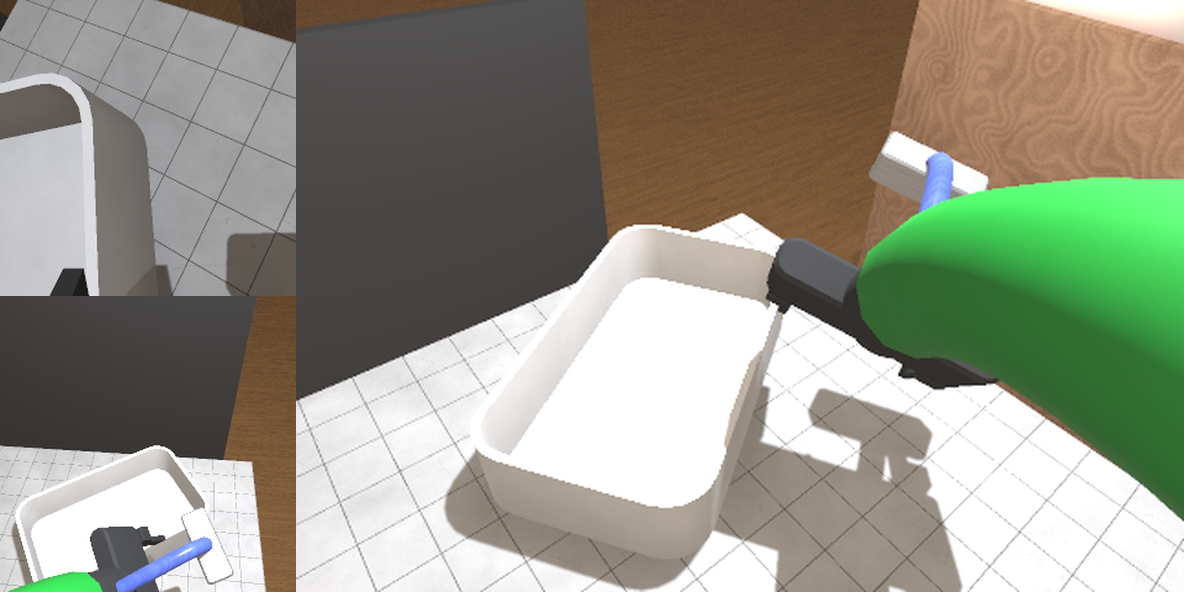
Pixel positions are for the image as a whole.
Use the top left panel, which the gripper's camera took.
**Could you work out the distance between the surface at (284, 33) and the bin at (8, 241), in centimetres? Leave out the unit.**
69.4

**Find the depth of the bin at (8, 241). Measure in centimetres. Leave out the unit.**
24.1

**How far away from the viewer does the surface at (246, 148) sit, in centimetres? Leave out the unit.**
18.8

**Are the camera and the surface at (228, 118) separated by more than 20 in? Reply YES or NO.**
NO

